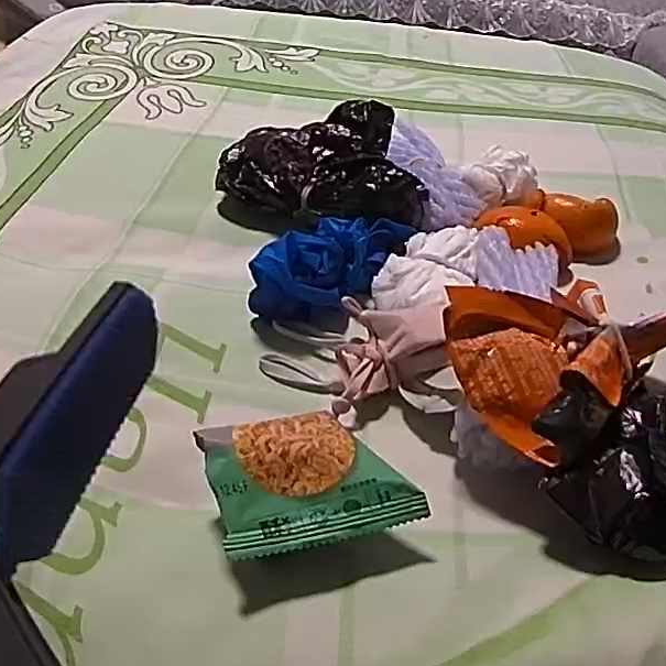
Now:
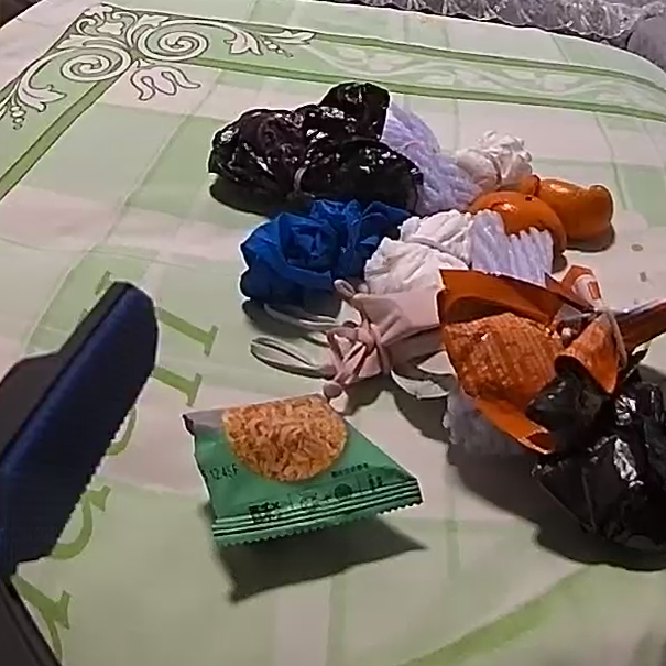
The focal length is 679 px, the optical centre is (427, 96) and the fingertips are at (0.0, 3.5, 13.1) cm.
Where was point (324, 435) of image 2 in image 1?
[332, 451]
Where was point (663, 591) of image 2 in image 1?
out of view
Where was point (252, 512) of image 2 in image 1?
[262, 527]
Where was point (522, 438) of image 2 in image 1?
[529, 452]
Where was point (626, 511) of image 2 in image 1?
[632, 522]
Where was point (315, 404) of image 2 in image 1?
[323, 420]
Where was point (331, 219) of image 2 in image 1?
[339, 237]
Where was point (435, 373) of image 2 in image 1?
[442, 388]
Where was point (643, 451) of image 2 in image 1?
[648, 463]
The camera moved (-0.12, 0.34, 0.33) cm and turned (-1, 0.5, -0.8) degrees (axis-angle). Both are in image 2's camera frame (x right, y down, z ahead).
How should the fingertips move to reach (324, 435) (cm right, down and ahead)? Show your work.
Match in image 1: (332, 451)
Lens distortion: too large to triangulate
Estimated depth ~ 23.3 cm
Right of the camera ~ -3.9 cm
Down from the camera ~ 12.9 cm
From the fingertips = (right, down, depth) - fingertips = (-3.9, 12.9, 23.3) - (0.0, 3.5, 13.1) = (-3.9, 9.4, 10.2) cm
If I closed now, would that point be between the fingertips? no
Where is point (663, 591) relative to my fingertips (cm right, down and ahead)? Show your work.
Match in image 1: out of view, so can't triangulate
Estimated depth ~ 20.3 cm
Right of the camera ~ 9.3 cm
Down from the camera ~ 19.6 cm
From the fingertips = (right, down, depth) - fingertips = (9.3, 19.6, 20.3) - (0.0, 3.5, 13.1) = (9.3, 16.1, 7.2) cm
If I closed now, would that point be between the fingertips? no
